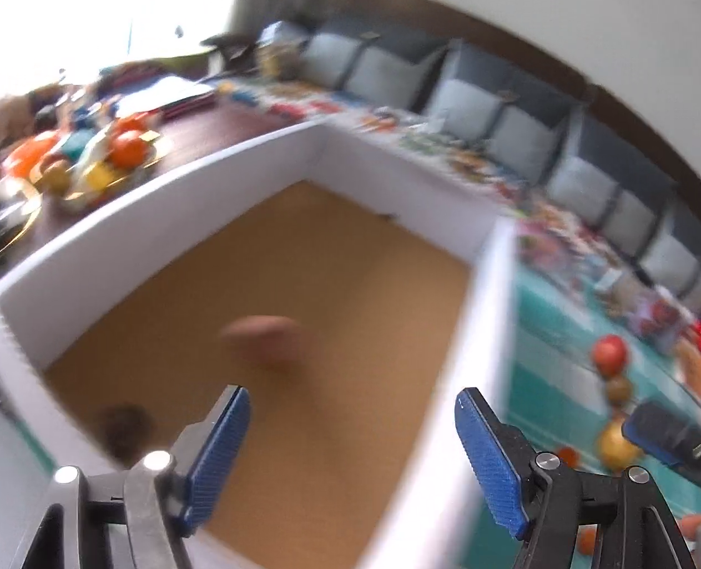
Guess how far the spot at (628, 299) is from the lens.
52.1 centimetres.
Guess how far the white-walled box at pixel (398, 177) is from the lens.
45.4 centimetres.
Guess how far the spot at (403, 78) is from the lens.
122.7 centimetres.
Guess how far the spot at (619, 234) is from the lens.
114.1 centimetres.
